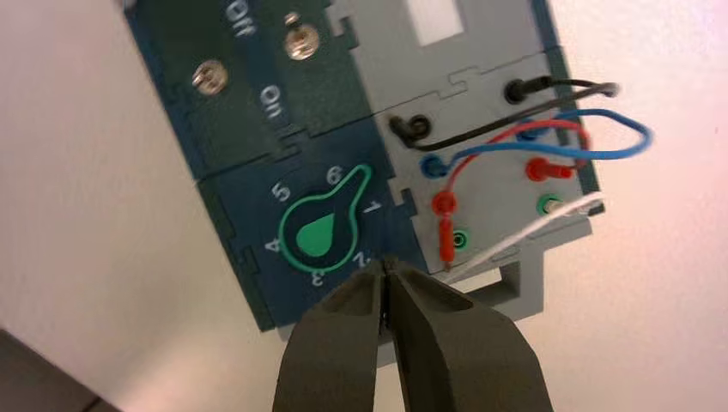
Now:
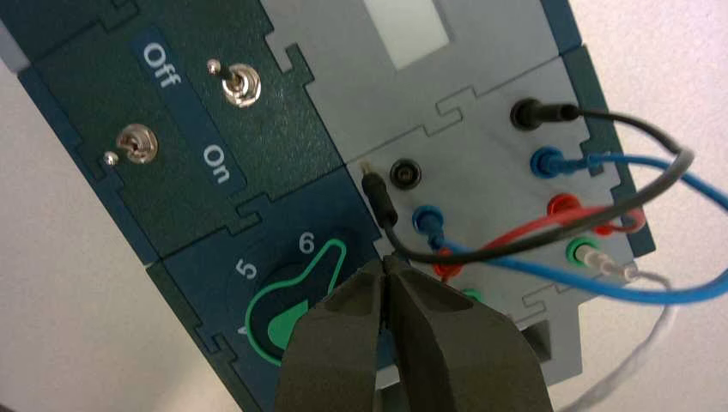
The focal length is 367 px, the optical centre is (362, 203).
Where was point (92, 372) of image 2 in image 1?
[98, 306]
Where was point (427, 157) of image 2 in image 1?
[438, 115]
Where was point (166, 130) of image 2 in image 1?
[234, 70]
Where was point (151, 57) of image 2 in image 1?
[235, 10]
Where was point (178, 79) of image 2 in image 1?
[253, 30]
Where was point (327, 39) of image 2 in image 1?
[373, 16]
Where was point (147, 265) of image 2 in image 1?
[197, 180]
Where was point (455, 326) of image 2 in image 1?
on the gripper
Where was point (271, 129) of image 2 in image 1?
[320, 79]
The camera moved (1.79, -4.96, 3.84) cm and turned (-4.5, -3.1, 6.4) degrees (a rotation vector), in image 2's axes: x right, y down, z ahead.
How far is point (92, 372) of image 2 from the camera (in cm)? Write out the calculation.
Same point in image 1: (98, 306)
Lens distortion: small
Without the rotation = (98, 306) rotated by (4.5, 3.1, -6.4) degrees = (143, 298)
Disparity in y = 298 - 372 = -74 px
Pixels from centre = 298 - 203 = 95 px
Depth = (focal length * move down - pixels from centre * move ahead) / disparity = (367 * (-4.96) - 95 * 3.84) / (-74) = (-1820.32 - 364.8) / (-74) = -2185.12 / (-74) = 29.5 cm
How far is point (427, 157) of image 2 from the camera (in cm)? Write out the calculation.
Same point in image 1: (438, 115)
Lens distortion: small
Without the rotation = (438, 115) rotated by (4.5, 3.1, -6.4) degrees = (449, 73)
Disparity in y = 73 - 157 = -84 px
Pixels from centre = 73 - 203 = -130 px
Depth = (focal length * move down - pixels from centre * move ahead) / disparity = (367 * (-4.96) - (-130) * 3.84) / (-84) = (-1820.32 - (-499.2)) / (-84) = -1321.12 / (-84) = 15.7 cm
